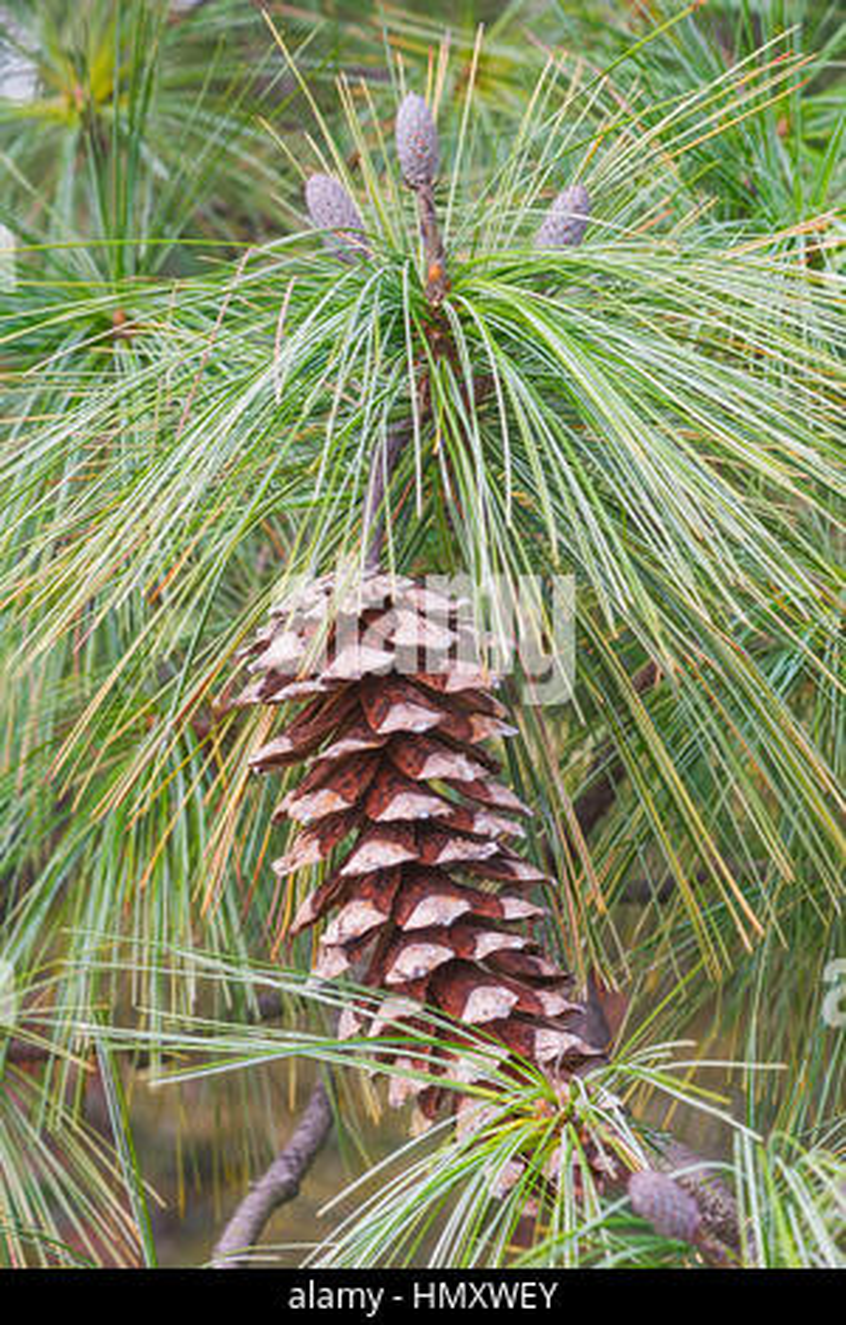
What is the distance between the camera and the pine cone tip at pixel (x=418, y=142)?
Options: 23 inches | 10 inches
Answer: 23 inches
